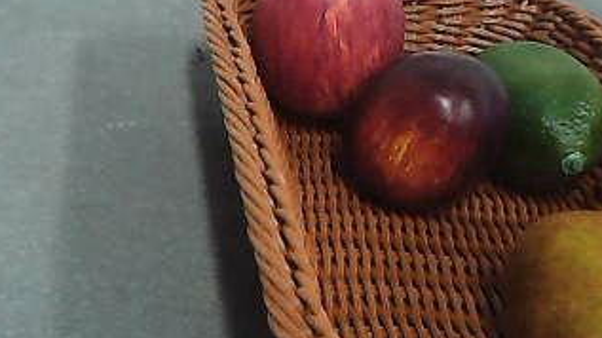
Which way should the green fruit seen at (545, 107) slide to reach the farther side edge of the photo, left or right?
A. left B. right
A

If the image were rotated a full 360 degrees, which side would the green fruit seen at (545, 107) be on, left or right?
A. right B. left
A

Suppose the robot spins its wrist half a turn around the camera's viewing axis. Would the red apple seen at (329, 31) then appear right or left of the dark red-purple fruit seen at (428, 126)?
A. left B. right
B

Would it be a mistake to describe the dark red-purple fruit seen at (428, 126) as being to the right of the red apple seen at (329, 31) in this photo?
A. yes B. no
B

